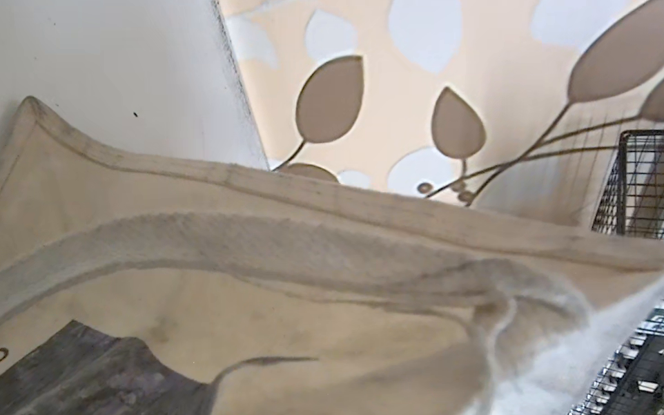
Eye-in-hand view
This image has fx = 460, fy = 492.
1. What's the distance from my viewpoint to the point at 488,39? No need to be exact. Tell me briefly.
504 mm.
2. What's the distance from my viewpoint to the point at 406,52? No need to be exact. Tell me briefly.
522 mm.
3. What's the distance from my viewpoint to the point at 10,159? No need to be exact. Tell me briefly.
236 mm.
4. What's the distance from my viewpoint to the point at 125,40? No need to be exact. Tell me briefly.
343 mm.
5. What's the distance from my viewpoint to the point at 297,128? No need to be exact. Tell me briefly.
599 mm.
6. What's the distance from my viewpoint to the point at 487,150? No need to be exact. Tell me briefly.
578 mm.
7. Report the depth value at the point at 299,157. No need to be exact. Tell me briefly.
Maybe 628 mm.
